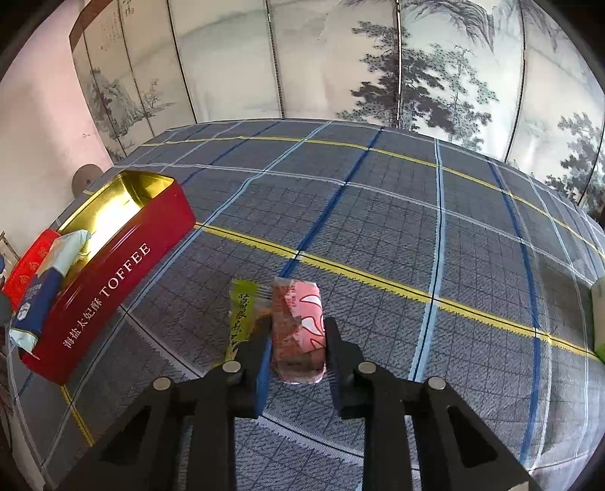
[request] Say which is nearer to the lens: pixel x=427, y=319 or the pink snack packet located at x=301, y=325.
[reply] Pretty sure it's the pink snack packet located at x=301, y=325.
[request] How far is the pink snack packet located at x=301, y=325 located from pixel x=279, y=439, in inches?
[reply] Close to 2.5 in.
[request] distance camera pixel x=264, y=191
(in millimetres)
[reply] It's about 238 mm away.
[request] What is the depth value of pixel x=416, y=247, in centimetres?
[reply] It's roughly 16.8 cm from the lens.
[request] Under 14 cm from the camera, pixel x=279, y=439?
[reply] yep
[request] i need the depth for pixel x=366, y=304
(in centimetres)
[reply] 14.2 cm or so.
